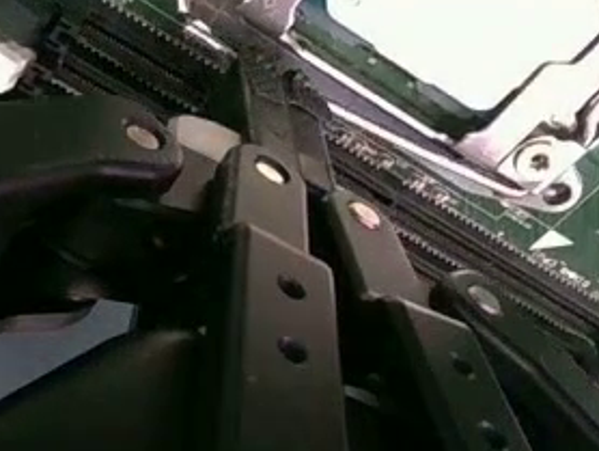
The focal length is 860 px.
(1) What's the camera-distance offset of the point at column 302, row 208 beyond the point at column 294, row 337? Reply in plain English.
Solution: Depth difference is 2.9 centimetres.
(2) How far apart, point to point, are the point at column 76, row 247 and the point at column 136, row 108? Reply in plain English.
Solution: Looks like 2.1 centimetres.
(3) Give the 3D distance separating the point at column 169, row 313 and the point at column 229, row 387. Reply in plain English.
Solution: Somewhere around 3.0 centimetres.
